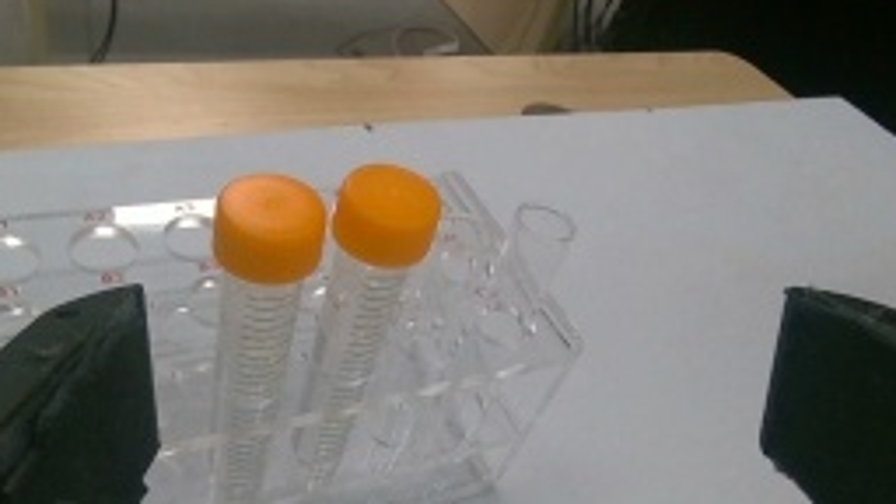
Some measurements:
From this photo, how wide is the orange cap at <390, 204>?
20 mm
